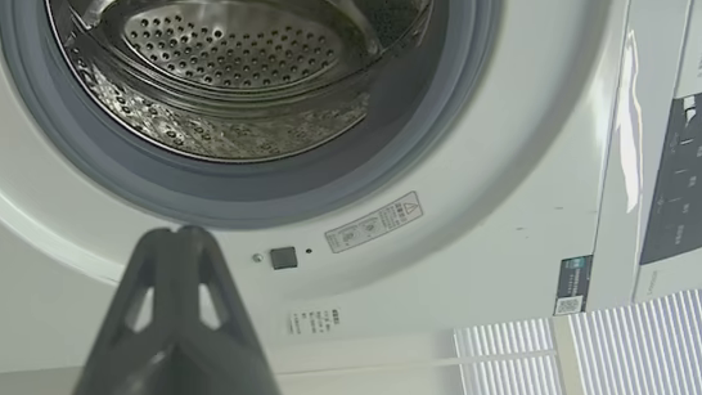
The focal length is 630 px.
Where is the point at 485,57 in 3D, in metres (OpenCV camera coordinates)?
(0.089, -0.096, 0.466)

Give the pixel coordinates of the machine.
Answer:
[286, 54]

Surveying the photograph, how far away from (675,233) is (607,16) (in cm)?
21.8

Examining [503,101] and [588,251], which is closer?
[503,101]

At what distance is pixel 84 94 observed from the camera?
1.540ft

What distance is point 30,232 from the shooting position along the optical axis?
1.630ft

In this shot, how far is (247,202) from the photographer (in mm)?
526

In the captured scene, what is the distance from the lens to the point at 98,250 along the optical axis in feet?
1.732

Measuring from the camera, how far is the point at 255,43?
83.2 cm

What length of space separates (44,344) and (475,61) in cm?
46.2

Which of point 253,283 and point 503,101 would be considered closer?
point 503,101

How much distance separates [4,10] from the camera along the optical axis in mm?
400

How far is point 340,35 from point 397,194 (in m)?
0.364

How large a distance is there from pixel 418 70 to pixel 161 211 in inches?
9.10

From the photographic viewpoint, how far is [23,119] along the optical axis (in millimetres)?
450

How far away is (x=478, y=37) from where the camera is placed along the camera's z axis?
45.5 centimetres

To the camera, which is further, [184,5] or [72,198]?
[184,5]

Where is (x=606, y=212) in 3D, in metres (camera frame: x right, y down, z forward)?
(0.192, 0.012, 0.542)
